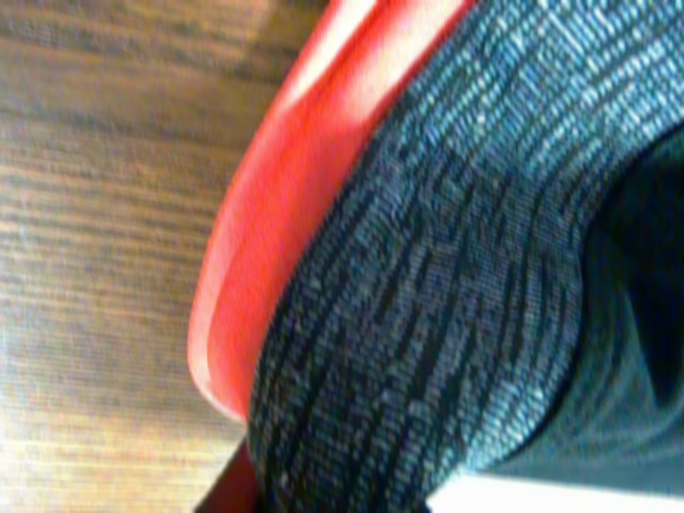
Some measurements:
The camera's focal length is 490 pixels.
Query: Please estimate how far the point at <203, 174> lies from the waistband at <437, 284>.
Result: 1.5 inches.
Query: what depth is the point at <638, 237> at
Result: 3.6 inches.
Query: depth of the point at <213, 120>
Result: 2.8 inches.
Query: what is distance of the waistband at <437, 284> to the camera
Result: 2.9 inches.
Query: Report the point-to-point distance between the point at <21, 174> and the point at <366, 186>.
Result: 2.0 inches.
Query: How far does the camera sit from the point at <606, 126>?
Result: 3.1 inches.
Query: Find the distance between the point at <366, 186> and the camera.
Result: 2.9 inches.
